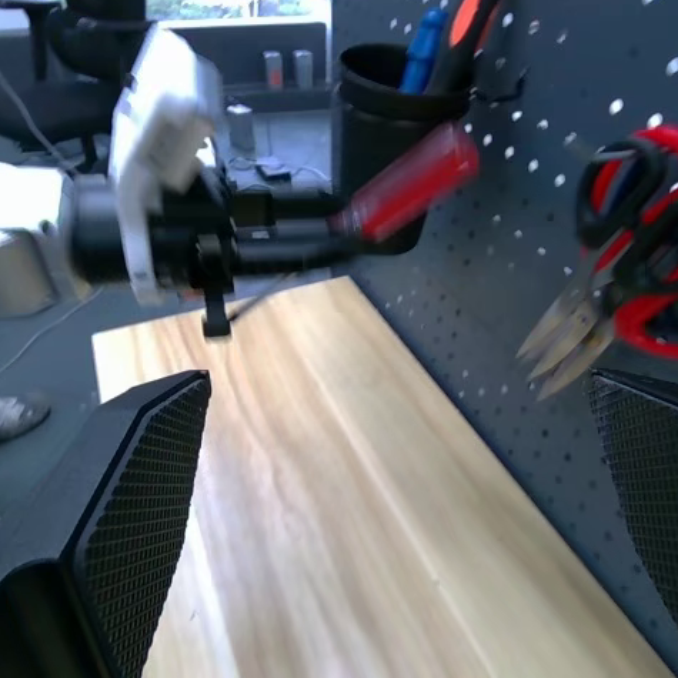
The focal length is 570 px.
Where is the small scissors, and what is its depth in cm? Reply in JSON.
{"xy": [615, 293], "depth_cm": 25.3}
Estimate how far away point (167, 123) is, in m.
0.200
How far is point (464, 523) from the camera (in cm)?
40.9
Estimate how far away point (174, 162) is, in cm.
21.3
